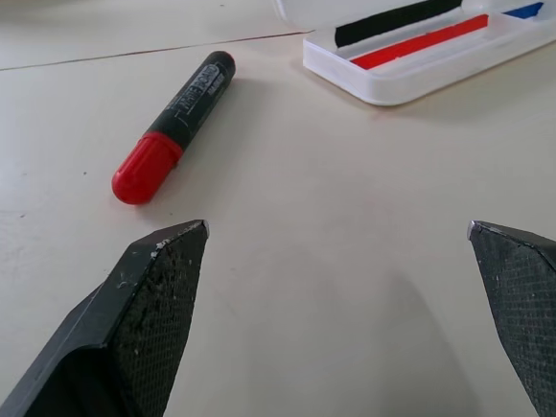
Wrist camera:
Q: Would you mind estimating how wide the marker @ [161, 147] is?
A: about 1.8 centimetres
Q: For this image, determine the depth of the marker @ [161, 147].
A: about 17.2 centimetres
